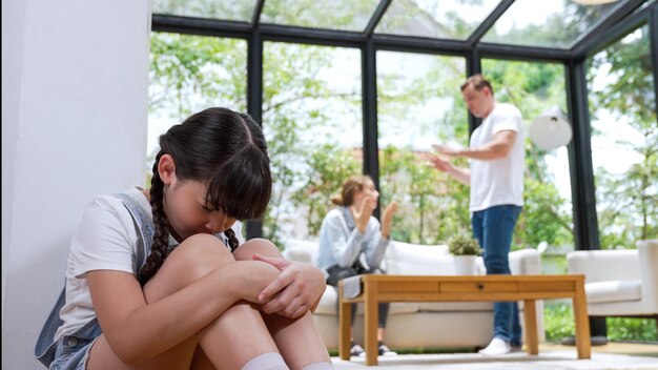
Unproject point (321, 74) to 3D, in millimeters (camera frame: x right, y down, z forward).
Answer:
(-63, -881, 5629)

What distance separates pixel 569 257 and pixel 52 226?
13.9 feet

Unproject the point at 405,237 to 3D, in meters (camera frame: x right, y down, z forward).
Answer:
(0.60, 0.41, 5.55)

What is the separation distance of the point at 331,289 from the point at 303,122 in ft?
5.48

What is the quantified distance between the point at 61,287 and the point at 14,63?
47cm

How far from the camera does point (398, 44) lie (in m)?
5.74

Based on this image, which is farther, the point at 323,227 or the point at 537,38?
the point at 537,38

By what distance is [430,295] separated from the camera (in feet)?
11.4

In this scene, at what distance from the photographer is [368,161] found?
18.0ft

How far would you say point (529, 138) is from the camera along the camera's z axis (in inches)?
238

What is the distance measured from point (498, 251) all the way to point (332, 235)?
0.99 metres

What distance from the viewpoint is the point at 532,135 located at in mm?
5453

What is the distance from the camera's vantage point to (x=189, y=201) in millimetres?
1302

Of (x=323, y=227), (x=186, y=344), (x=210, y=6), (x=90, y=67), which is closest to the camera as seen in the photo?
(x=186, y=344)

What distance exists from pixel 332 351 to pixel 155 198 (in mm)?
3411

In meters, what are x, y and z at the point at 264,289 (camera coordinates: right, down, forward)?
(-0.11, 0.18, 1.20)

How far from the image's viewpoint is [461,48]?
5.86 metres

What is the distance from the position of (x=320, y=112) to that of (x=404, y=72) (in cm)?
81

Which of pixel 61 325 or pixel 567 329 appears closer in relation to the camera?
pixel 61 325

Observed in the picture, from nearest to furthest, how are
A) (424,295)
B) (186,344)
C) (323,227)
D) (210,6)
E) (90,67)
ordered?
1. (186,344)
2. (90,67)
3. (424,295)
4. (323,227)
5. (210,6)

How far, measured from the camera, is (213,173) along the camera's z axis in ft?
4.17

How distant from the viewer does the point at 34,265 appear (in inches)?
57.6
